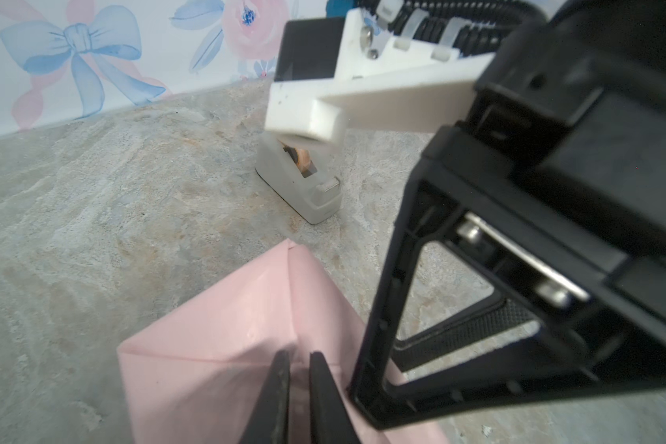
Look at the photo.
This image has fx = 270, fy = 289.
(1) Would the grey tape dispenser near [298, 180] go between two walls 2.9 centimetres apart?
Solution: no
